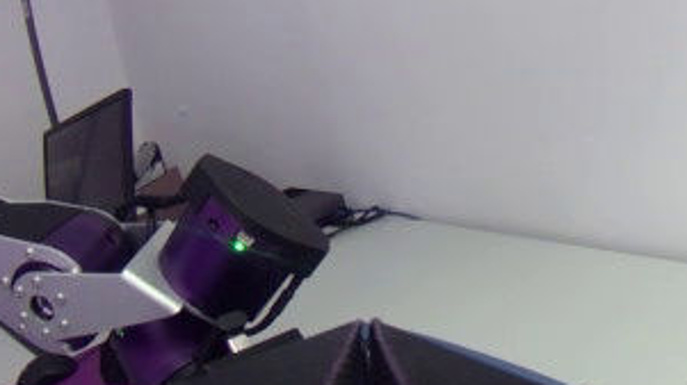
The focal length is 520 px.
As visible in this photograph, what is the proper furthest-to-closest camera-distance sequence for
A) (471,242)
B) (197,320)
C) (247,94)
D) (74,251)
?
1. (247,94)
2. (471,242)
3. (74,251)
4. (197,320)

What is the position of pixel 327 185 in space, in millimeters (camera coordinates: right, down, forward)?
(-41, -18, 1327)

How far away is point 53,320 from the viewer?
10.09 inches

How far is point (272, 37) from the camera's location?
1.284 meters

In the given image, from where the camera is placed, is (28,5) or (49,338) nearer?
(49,338)

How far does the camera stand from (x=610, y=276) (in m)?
0.651

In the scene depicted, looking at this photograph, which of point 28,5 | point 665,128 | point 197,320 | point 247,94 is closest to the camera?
point 197,320

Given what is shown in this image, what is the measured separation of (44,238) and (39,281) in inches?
0.96

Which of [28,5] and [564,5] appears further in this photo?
[28,5]

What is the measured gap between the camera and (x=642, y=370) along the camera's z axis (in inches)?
18.09

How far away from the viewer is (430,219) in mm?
1062

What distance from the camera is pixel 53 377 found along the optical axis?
0.732m

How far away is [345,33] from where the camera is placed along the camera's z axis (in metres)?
1.055

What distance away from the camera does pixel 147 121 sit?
2517 mm

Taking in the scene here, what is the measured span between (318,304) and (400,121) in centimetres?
40.7

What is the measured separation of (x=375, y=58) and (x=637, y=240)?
0.604 meters

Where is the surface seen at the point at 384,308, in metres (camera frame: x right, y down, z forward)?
(0.060, 0.173, 0.755)

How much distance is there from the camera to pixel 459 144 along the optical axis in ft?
3.010

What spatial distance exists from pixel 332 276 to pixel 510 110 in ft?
1.380

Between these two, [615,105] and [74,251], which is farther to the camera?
[615,105]

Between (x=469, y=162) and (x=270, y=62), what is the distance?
2.170ft

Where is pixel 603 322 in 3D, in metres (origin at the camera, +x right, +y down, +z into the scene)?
(0.315, 0.159, 0.561)

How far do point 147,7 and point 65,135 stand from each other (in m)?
0.999
